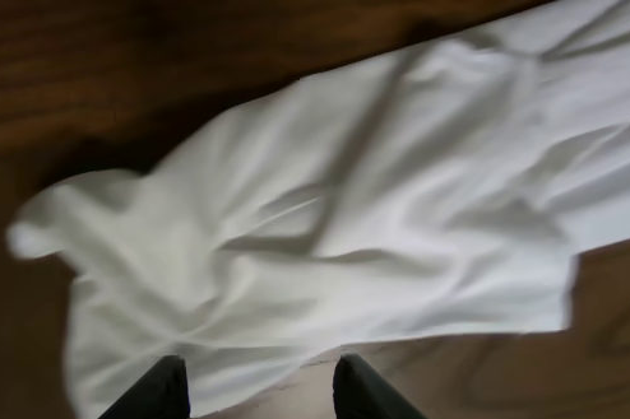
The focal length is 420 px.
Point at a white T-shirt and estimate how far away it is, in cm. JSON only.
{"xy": [361, 217], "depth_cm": 20.7}
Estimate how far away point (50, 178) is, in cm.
21.9
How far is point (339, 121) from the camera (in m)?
0.210
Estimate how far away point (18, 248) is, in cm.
22.2
